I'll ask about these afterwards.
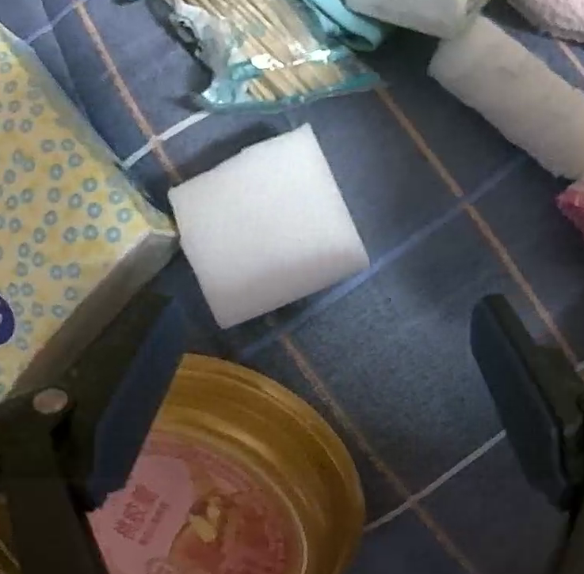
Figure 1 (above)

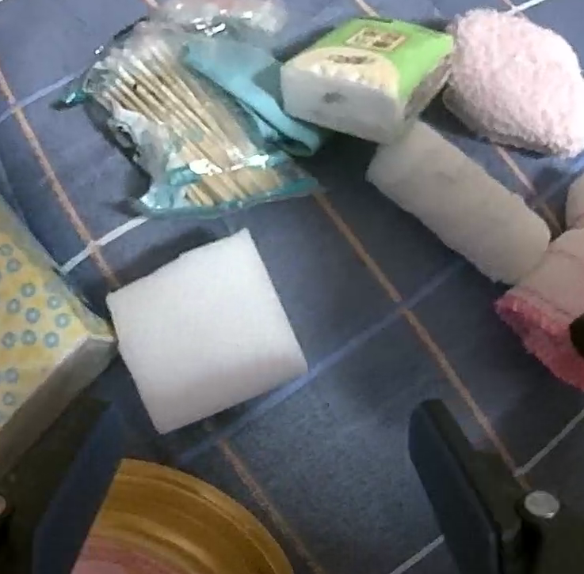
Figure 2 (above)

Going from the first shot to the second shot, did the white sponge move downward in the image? Yes.
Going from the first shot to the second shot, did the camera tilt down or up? Up.
